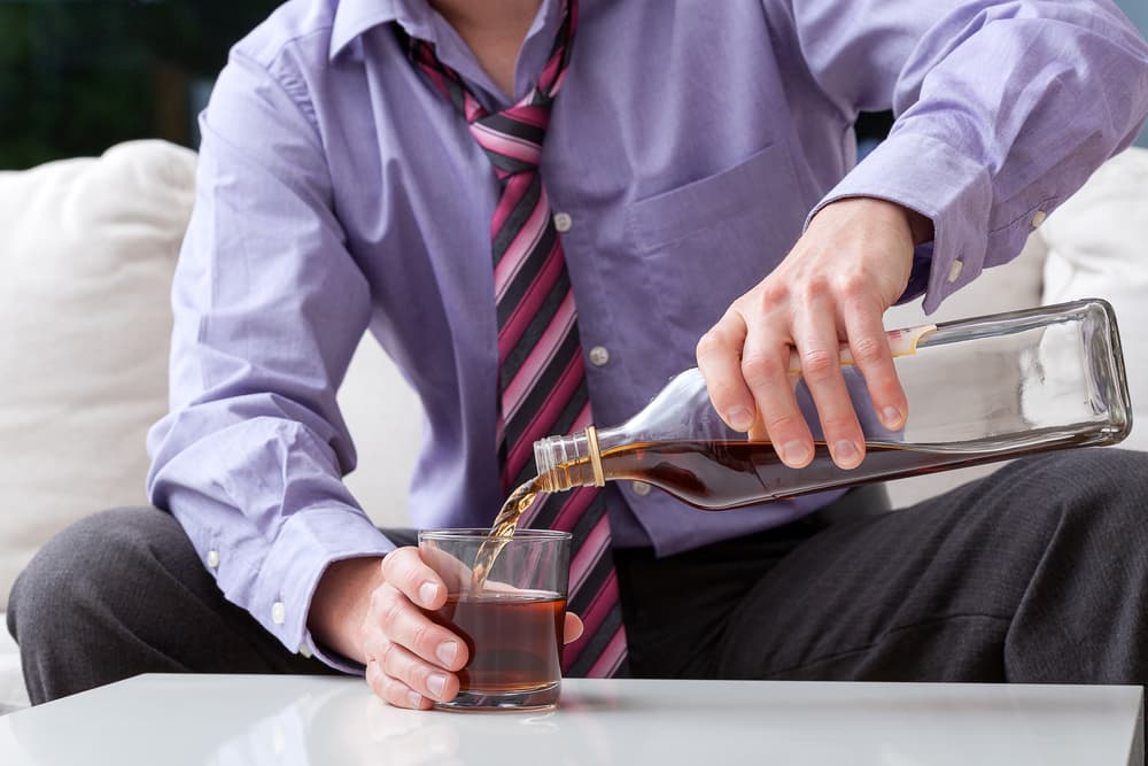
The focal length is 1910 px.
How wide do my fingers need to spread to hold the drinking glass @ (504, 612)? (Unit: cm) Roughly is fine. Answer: About 9 cm across.
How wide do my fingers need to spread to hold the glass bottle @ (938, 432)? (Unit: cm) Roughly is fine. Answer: About 7 cm across.
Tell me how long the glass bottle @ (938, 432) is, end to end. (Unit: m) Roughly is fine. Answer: Roughly 0.29 m at its longest.
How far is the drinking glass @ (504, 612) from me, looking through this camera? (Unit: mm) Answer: That's 934 mm.
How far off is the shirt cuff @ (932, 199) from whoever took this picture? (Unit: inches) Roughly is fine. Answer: Close to 39 in.
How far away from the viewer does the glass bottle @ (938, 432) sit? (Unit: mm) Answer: Estimated at 933 mm.
